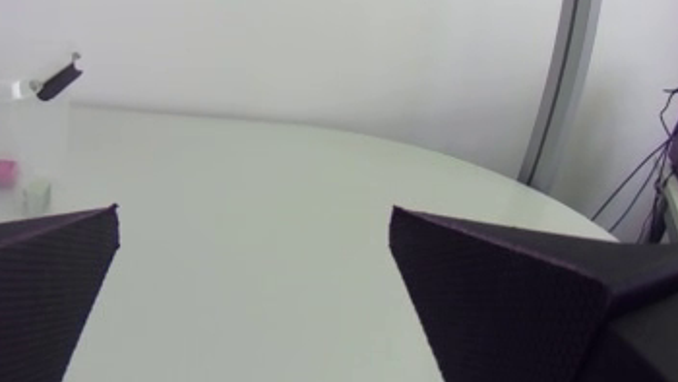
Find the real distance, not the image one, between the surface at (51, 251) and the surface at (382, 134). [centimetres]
around 84.5 cm
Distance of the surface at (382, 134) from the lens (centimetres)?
around 89.1 cm
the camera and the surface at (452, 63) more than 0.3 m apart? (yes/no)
yes
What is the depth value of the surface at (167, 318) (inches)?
around 13.6 in
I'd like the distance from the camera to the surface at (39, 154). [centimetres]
around 37.5 cm
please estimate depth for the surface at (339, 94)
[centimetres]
around 82.6 cm
